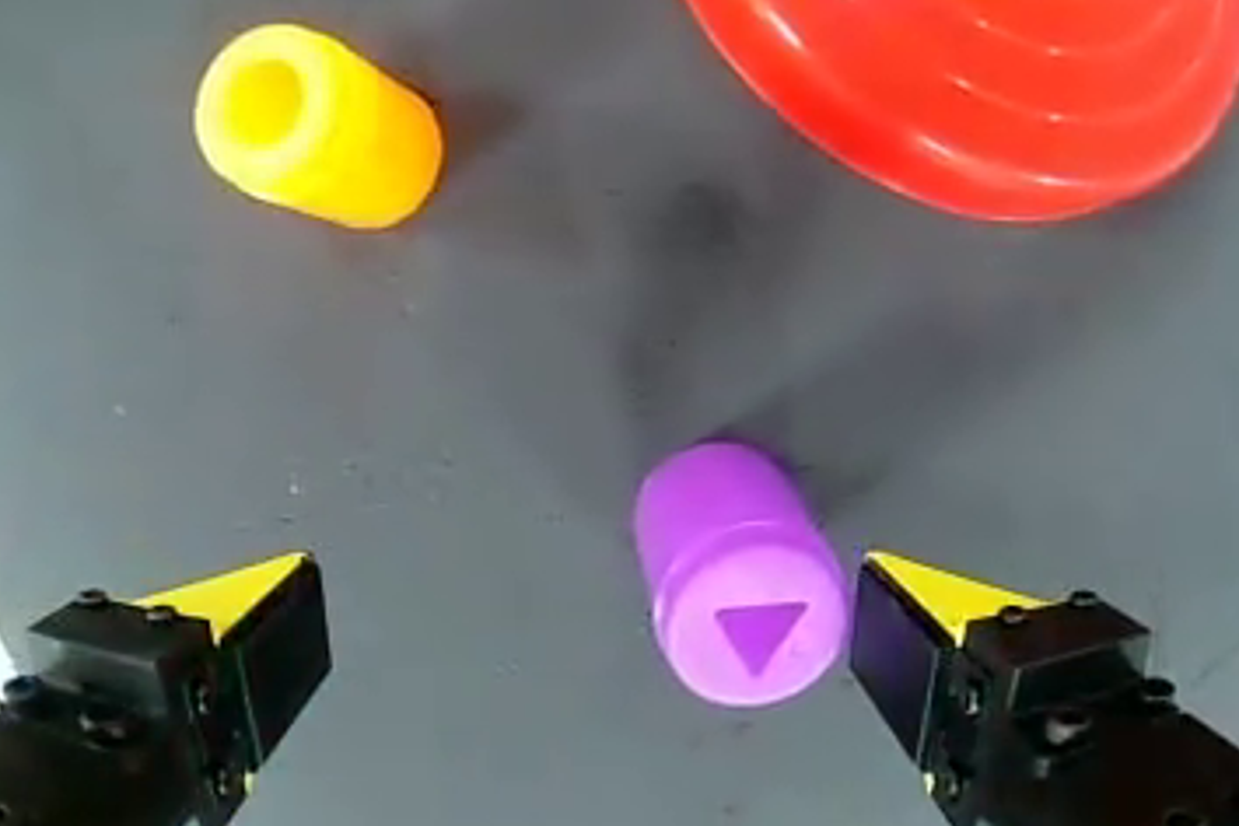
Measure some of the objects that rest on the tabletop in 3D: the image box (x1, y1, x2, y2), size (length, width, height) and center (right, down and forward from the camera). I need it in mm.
1. purple cylinder: [634, 441, 850, 707], [33, 28, 54], [19, 25, 131] mm

